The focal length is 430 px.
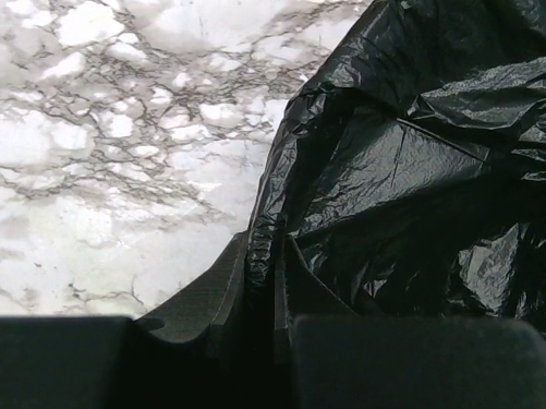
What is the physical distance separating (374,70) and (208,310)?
0.117m

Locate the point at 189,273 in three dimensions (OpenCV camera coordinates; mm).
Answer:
(-74, 61, 383)

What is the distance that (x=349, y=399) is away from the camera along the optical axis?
0.030m

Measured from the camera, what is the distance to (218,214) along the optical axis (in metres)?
0.386

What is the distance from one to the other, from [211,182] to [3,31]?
0.232 metres

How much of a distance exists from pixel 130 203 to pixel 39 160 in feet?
0.288

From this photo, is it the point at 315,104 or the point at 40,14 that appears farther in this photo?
the point at 40,14

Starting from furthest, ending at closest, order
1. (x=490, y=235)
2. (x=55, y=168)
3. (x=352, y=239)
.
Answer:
(x=55, y=168)
(x=490, y=235)
(x=352, y=239)

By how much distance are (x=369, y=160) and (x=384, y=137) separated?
13mm

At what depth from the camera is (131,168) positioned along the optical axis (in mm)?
383

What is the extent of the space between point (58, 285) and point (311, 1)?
345 mm

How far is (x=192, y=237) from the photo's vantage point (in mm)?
384

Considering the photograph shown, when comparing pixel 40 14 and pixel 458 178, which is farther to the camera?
pixel 40 14

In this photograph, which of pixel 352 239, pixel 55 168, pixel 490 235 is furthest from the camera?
pixel 55 168

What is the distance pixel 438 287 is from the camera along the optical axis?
0.645 ft

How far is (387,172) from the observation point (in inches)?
6.85

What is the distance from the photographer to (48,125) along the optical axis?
38.1cm

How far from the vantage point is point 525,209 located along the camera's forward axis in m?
0.198

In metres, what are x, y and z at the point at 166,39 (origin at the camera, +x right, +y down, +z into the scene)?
(-0.098, -0.151, 0.389)

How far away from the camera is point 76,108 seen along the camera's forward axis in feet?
1.255

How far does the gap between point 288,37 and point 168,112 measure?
13.2cm

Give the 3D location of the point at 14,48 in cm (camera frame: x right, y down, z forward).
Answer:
(-23.2, -14.0, 38.1)

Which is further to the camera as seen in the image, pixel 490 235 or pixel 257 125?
pixel 257 125
